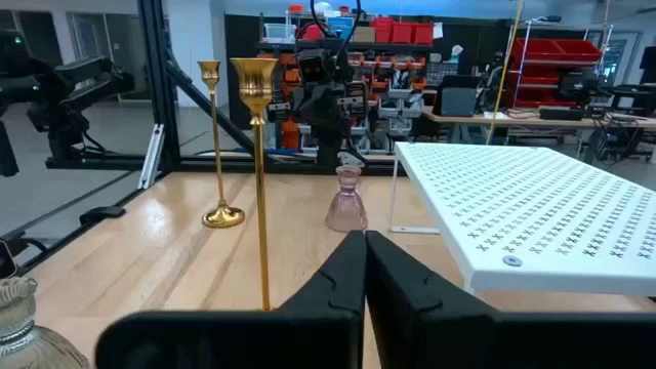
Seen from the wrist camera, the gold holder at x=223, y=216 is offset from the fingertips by 0.18 meters left.
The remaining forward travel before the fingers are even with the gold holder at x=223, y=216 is 0.37 meters.
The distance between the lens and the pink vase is 0.51 meters.
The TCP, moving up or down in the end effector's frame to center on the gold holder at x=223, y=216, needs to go 0.17 meters down.
